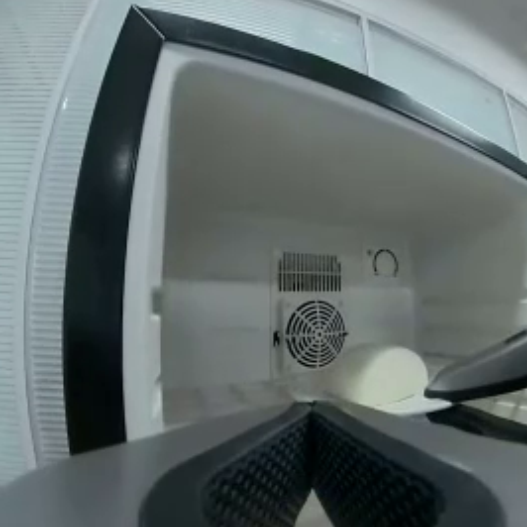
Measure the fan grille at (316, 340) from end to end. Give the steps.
Physical size ≈ 8.0 cm
Opposite edges: (316, 300), (316, 367)
Apparent size = 367 - 300 = 67 px
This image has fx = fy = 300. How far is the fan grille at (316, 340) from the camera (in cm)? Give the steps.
Distance from the camera = focal length · physical size / apparent size = 300 · 8.0 / 67 = 35.8 cm
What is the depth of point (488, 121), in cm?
142.8
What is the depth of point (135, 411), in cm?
9.4
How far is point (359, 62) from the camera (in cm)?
111.2
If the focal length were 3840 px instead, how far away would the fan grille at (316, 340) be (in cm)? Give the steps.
Distance from the camera = focal length · physical size / apparent size = 3840 · 8.0 / 67 = 458.5 cm
